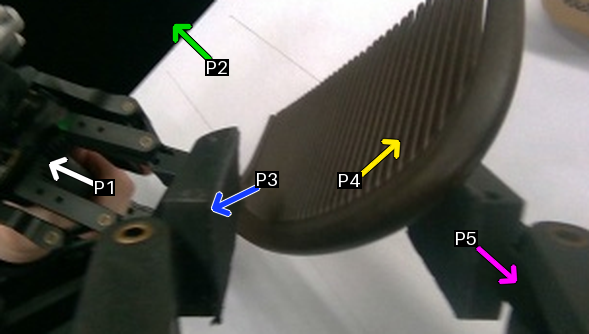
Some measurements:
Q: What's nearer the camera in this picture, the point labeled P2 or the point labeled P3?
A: the point labeled P3
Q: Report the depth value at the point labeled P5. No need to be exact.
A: 72 millimeters
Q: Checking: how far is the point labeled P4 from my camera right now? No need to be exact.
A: 88 millimeters
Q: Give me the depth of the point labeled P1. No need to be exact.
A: 196 millimeters
